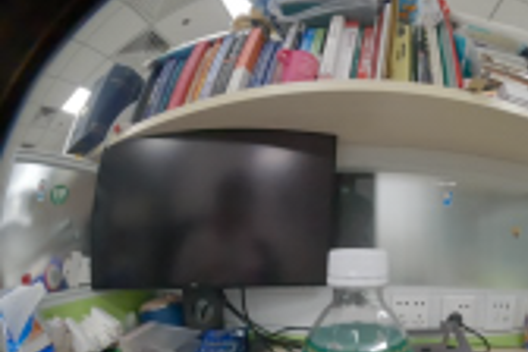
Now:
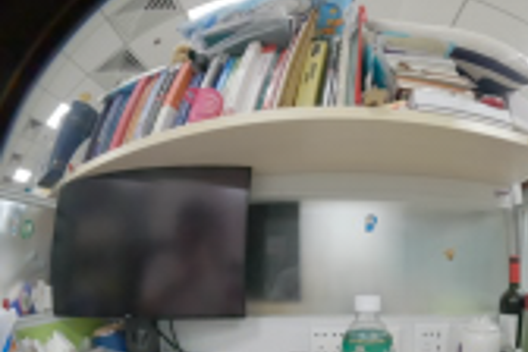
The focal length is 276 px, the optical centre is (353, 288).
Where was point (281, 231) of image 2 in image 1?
[356, 201]
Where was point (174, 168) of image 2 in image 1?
[251, 131]
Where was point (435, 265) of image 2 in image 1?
[503, 242]
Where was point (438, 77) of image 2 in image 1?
[518, 73]
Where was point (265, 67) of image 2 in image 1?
[353, 40]
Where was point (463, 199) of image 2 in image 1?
[526, 182]
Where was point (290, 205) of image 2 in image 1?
[365, 177]
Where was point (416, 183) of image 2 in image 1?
[487, 164]
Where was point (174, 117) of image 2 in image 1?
[249, 80]
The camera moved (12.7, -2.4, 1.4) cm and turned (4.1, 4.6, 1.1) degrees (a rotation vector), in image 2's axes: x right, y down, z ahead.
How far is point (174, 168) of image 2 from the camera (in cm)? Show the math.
Same point in image 1: (251, 131)
Lens distortion: too large to triangulate
Estimated depth ~ 43.6 cm
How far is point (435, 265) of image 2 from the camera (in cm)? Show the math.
Same point in image 1: (503, 242)
Lens distortion: too large to triangulate
Estimated depth ~ 62.1 cm
